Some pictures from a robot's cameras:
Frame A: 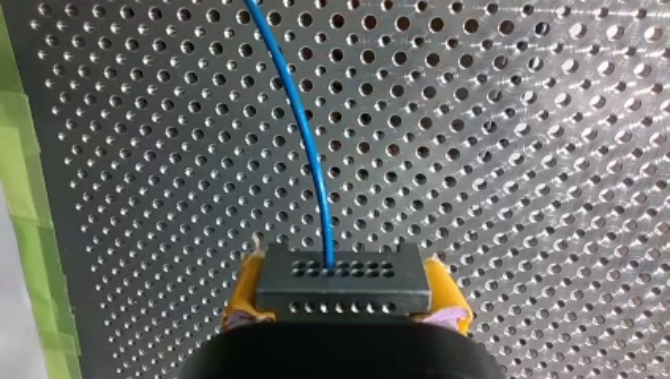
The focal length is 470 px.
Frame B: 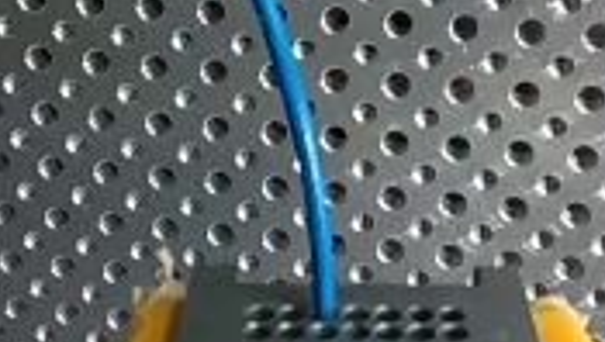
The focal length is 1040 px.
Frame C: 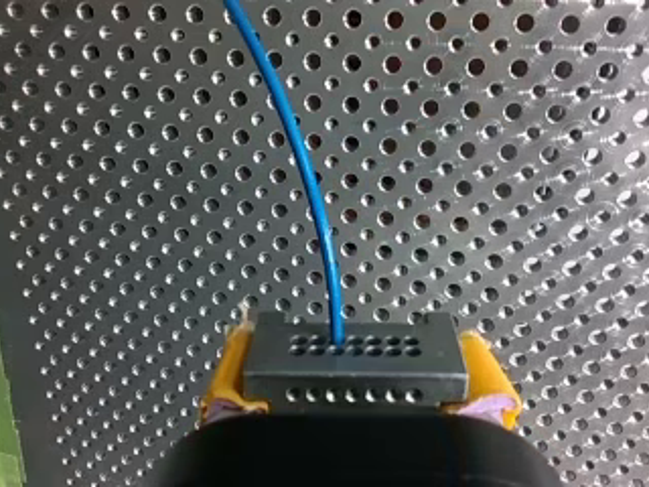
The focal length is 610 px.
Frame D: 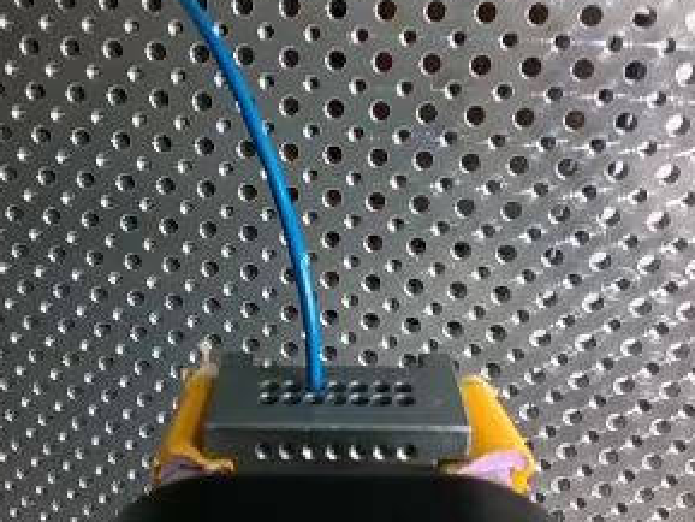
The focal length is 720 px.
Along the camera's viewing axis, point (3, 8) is 32.5 cm out.
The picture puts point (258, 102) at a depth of 32.2 cm.
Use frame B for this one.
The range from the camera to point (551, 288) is 34.9 cm.
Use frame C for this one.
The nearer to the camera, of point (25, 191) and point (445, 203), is point (445, 203).
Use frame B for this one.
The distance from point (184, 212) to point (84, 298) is 5.7 cm.
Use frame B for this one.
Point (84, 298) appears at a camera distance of 38.9 cm.
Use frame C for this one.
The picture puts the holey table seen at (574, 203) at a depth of 30.9 cm.
